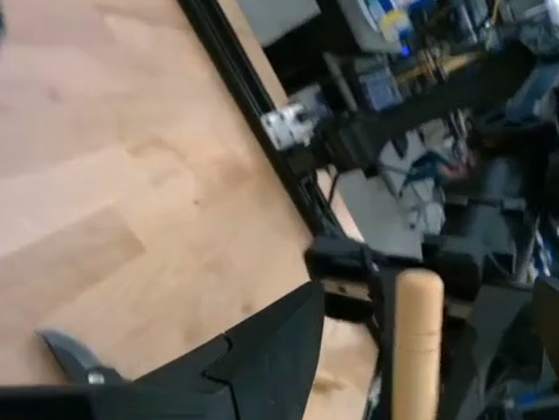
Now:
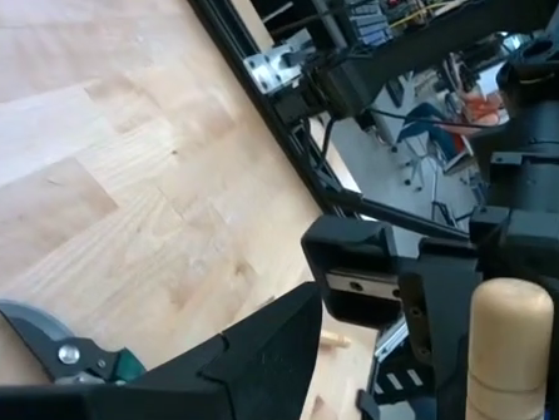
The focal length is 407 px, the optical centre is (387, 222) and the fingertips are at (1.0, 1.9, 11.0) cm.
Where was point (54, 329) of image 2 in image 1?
[85, 356]
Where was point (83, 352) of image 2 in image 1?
[107, 378]
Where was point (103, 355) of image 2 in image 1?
[122, 381]
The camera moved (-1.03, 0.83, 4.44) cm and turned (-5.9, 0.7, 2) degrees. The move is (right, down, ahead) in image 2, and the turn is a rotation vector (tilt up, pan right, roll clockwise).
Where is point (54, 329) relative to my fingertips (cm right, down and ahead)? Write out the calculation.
Match in image 1: (85, 356)
Lens distortion: small
Corrected for the turn = (85, 356) rotated by (5.9, -0.7, -2) degrees = (90, 322)
Disparity in x = 90 − 54 = 36 px
Pixels from centre = 90 − 387 = -297 px
Depth = (focal length × move right − pixels from centre × move ahead) / disparity = (407 × (-1.03) − (-297) × 4.44) / 36 = (-419.21 − (-1318.68)) / 36 = 899.47 / 36 = 25.0 cm
Right of the camera ≈ -20.8 cm
Down from the camera ≈ 6.6 cm
From the fingertips = (right, down, depth) − fingertips = (-20.8, 6.6, 25.0) − (1.0, 1.9, 11.0) = (-21.8, 4.7, 14.0) cm
Is that point where the fingertips would close? no
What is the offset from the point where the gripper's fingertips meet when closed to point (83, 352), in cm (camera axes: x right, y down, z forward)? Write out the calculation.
Match in image 1: (107, 378)
Lens distortion: small
Corrected for the turn = (107, 378) rotated by (5.9, -0.7, -2) degrees = (114, 342)
Disparity in x = 114 − 83 = 31 px
Pixels from centre = 114 − 387 = -273 px
Depth = (focal length × move right − pixels from centre × move ahead) / disparity = (407 × (-1.03) − (-273) × 4.44) / 31 = (-419.21 − (-1212.12)) / 31 = 792.91 / 31 = 25.6 cm
Right of the camera ≈ -19.5 cm
Down from the camera ≈ 8.3 cm
From the fingertips = (right, down, depth) − fingertips = (-19.5, 8.3, 25.6) − (1.0, 1.9, 11.0) = (-20.5, 6.4, 14.6) cm
Is that point where the fingertips would close? no
